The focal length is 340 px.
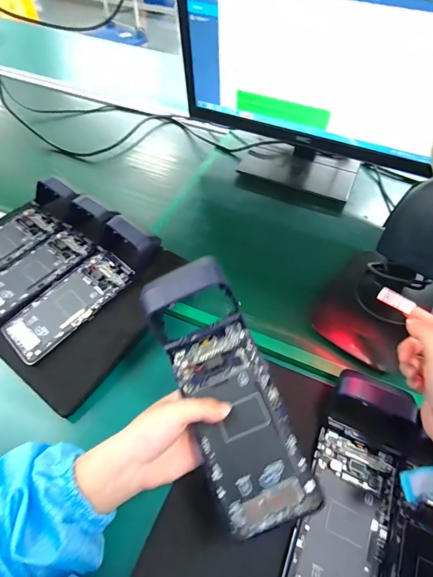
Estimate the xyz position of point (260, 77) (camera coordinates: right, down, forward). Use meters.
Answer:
(0.072, -0.341, 0.549)

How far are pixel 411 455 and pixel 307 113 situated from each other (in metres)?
0.497

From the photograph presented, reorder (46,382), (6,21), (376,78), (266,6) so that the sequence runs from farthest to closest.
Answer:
(6,21)
(376,78)
(266,6)
(46,382)

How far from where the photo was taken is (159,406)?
29.4 cm

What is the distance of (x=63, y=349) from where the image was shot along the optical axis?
0.420m

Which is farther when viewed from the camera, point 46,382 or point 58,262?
point 58,262

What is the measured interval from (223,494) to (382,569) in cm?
17.1

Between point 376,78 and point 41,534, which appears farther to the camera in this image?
point 376,78

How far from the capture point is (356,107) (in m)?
0.555

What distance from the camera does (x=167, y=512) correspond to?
0.330m

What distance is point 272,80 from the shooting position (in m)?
0.550

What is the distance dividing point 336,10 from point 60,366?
616 mm

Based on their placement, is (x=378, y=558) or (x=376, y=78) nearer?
(x=378, y=558)

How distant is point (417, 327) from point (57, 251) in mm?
468

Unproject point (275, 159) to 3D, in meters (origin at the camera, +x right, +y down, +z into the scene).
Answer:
(0.117, -0.255, 0.671)

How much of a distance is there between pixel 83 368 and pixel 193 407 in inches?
7.16

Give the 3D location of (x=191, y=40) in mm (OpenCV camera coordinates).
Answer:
(-39, -384, 526)

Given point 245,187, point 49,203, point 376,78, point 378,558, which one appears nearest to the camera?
point 378,558

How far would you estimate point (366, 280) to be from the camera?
1.523 feet

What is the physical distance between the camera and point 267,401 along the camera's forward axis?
287 mm

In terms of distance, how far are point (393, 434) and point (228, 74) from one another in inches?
21.88

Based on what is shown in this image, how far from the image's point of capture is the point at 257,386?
29.4 cm

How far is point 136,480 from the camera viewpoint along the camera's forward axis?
28.3cm
